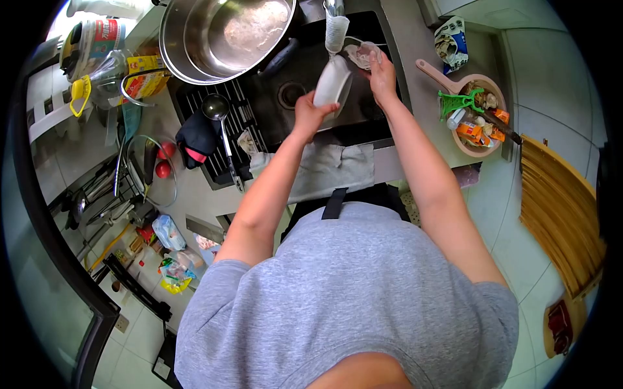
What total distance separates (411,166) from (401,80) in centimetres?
24.5

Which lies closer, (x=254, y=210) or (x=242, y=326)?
(x=242, y=326)

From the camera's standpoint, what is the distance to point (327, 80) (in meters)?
0.39

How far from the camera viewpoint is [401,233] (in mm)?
239

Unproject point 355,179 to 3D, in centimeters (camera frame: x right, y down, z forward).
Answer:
(13.4, -3.9, 55.2)

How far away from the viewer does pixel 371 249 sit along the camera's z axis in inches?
9.13

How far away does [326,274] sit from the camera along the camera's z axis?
0.663ft

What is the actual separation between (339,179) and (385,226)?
0.31 meters

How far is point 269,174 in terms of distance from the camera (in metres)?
0.38

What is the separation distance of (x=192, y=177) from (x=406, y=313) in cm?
72.1

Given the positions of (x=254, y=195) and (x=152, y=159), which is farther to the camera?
(x=152, y=159)

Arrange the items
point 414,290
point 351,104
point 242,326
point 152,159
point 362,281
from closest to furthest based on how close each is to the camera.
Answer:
point 242,326, point 414,290, point 362,281, point 152,159, point 351,104

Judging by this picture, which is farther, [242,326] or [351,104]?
[351,104]

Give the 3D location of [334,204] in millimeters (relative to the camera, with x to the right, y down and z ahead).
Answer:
(53, 23, 394)

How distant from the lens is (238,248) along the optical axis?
28.8 centimetres

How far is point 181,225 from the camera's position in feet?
2.50

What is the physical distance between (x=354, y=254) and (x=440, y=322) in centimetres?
13.2

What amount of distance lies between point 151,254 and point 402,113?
1.12m

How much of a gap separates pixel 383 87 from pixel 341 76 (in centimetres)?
11.5

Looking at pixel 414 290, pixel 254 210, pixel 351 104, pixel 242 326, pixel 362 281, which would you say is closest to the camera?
pixel 242 326

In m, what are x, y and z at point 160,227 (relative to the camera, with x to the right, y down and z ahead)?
(-0.649, 0.155, 0.695)

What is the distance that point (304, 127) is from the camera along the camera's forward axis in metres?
0.40

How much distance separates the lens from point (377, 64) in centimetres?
33.3
